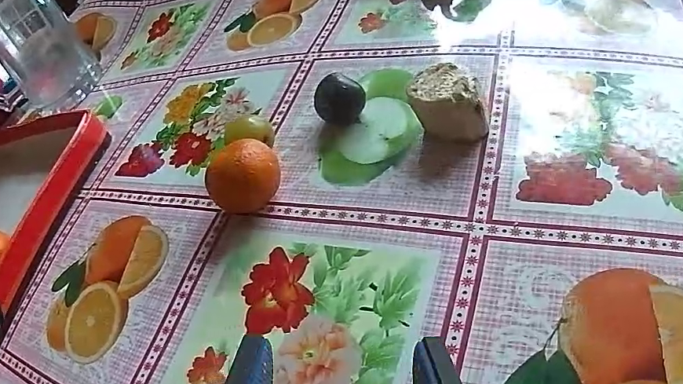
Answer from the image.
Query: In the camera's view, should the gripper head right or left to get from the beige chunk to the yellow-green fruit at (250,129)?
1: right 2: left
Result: 2
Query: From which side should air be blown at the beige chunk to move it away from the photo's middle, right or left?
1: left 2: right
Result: 1
